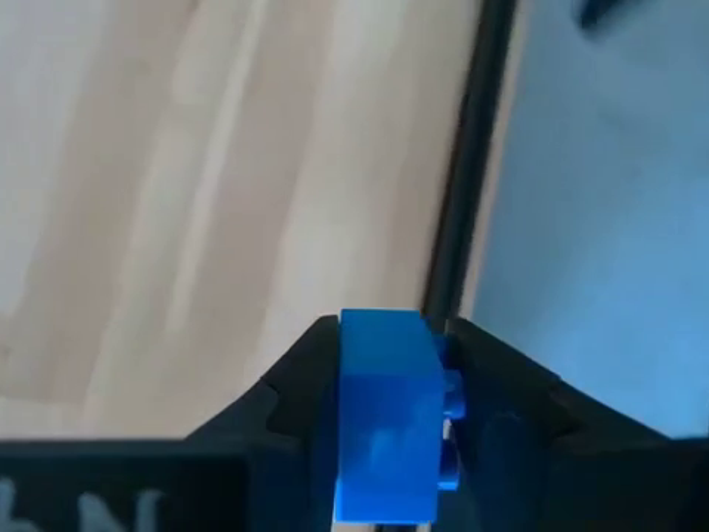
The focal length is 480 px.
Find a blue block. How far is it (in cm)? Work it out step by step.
Location: (390, 364)
Endpoints: (339, 415), (442, 419)
Size in pixels = √((442 − 339)² + (419 − 415)²) = 103 px
True size ≈ 1.8 cm
Depth = focal length × true size / size in pixels = 480 × 1.8 / 103 = 8.4 cm
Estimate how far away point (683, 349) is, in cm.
117.5
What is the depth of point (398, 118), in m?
0.333
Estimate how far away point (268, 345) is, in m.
0.304
